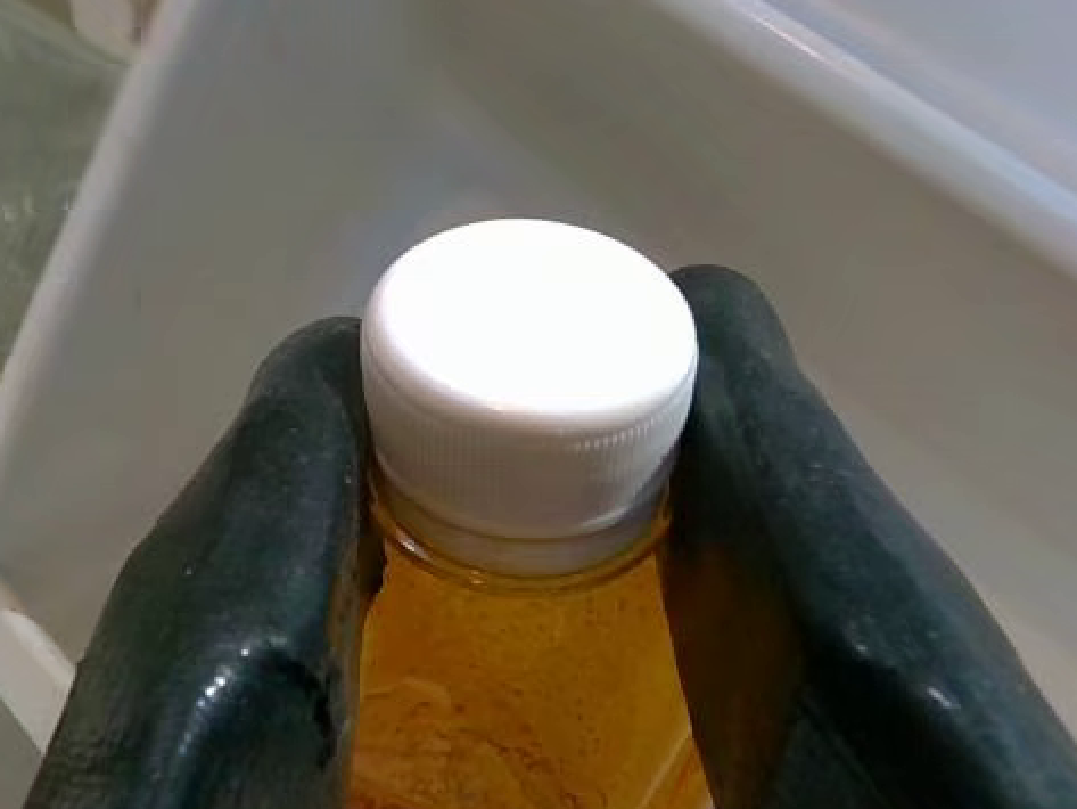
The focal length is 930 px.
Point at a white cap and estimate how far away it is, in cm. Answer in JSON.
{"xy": [527, 342], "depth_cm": 7.3}
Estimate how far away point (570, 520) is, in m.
0.072
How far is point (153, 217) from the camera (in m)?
0.183
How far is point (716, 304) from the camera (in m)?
0.083
